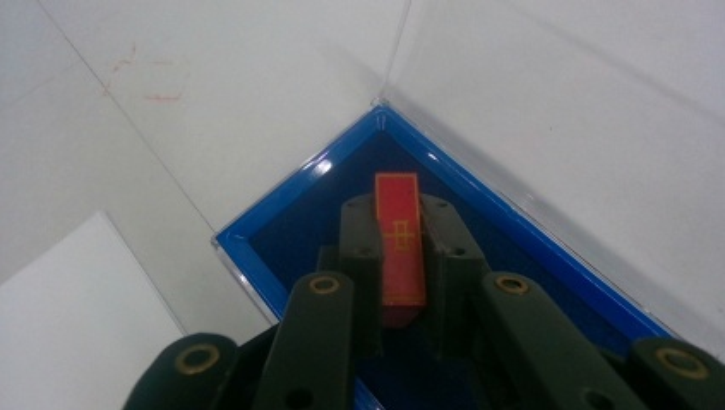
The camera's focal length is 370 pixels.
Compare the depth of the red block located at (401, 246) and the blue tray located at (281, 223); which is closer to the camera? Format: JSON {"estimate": "red block"}
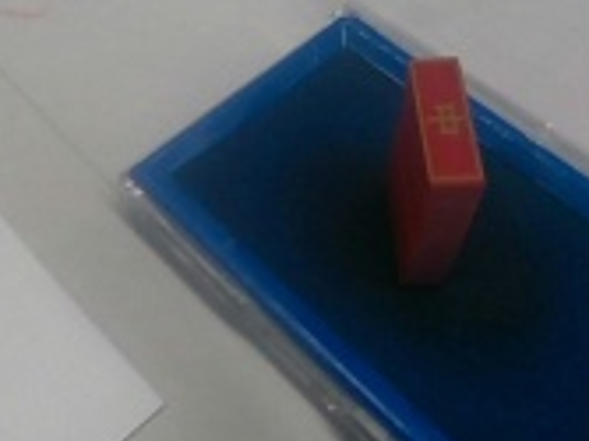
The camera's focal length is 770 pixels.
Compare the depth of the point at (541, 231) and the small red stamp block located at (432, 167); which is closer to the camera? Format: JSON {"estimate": "small red stamp block located at (432, 167)"}
